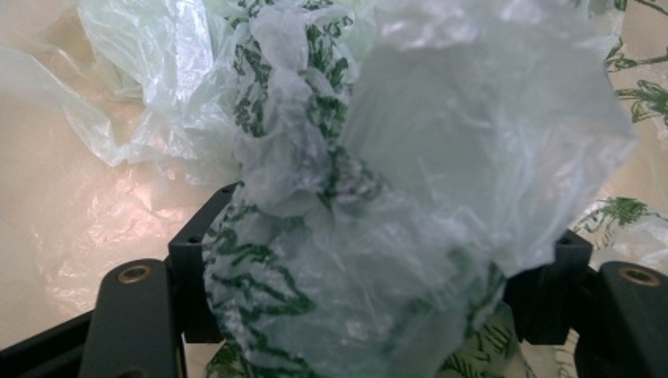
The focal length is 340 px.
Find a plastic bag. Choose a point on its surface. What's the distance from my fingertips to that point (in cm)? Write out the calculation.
Where the fingertips would meet: pixel (363, 211), depth ≈ 11.4 cm
Plastic bag: pixel (397, 208), depth ≈ 6.0 cm
Ahead = object depth − fingertip depth = 6.0 − 11.4 = -5.4 cm
Right of the fingertips ≈ 0.2 cm
Down from the fingertips ≈ -0.4 cm
Straight-line distance = √(ahead² + right² + down²) = √((-5.4)² + 0.2² + (-0.4)²) = 5.4 cm
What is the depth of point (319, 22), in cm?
6.8
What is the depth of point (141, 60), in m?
0.099
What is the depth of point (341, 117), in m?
0.064
